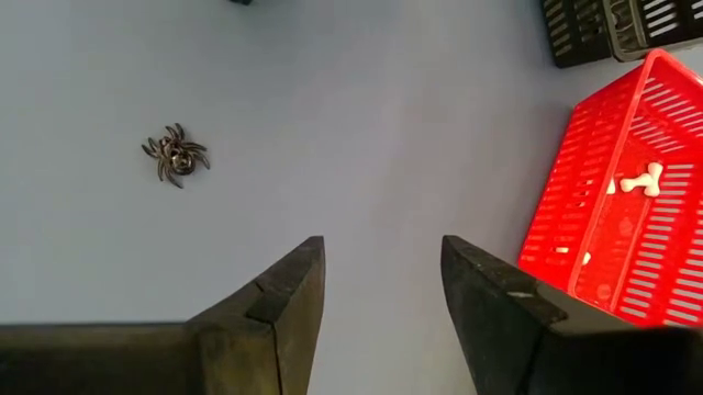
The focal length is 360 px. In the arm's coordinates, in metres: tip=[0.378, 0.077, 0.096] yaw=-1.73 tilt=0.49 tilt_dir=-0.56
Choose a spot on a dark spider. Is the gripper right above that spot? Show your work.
Dark spider: at (175, 156)
Spot straight below the gripper: (333, 243)
Offset right in the image: about -0.087 m
Offset up in the image: about 0.047 m
Image right, in the arm's axes = (cos(yaw), sin(yaw)) = (cos(-1.73), sin(-1.73)) = (-0.159, -0.987)
Image up, in the arm's axes = (-sin(yaw), cos(yaw)) = (0.987, -0.159)
Move = offset right * image right + offset up * image up = -0.087 * (-0.159, -0.987) + 0.047 * (0.987, -0.159) = (0.060, 0.078) m
Target = tip + move = (0.378, 0.077) + (0.060, 0.078) = (0.438, 0.155) m
Length of the move = sqrt(0.060^2 + 0.078^2) = 0.098 m
Lined up (within 0.02 m)? 0.098 >= 0.02, so no
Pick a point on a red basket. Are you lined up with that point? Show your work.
Red basket: at (615, 229)
Spot straight below the gripper: (333, 243)
Offset right in the image: about 0.205 m
Offset up in the image: about 0.009 m
Image right, in the arm's axes = (cos(yaw), sin(yaw)) = (cos(-1.73), sin(-1.73)) = (-0.159, -0.987)
Image up, in the arm's axes = (-sin(yaw), cos(yaw)) = (0.987, -0.159)
Move = offset right * image right + offset up * image up = 0.205 * (-0.159, -0.987) + 0.009 * (0.987, -0.159) = (-0.024, -0.204) m
Target = tip + move = (0.378, 0.077) + (-0.024, -0.204) = (0.354, -0.127) m
Length of the move = sqrt((-0.024)^2 + (-0.204)^2) = 0.205 m
Lined up (within 0.02 m)? 0.205 >= 0.02, so no
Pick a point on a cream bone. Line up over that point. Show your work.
Cream bone: at (640, 179)
Spot straight below the gripper: (333, 243)
Offset right in the image: about 0.226 m
Offset up in the image: about 0.045 m
Image right, in the arm's axes = (cos(yaw), sin(yaw)) = (cos(-1.73), sin(-1.73)) = (-0.159, -0.987)
Image up, in the arm's axes = (-sin(yaw), cos(yaw)) = (0.987, -0.159)
Move = offset right * image right + offset up * image up = 0.226 * (-0.159, -0.987) + 0.045 * (0.987, -0.159) = (0.008, -0.230) m
Target = tip + move = (0.378, 0.077) + (0.008, -0.230) = (0.386, -0.153) m
Length of the move = sqrt(0.008^2 + (-0.230)^2) = 0.230 m
Lined up to begin with (within 0.02 m)? 0.230 >= 0.02, so no
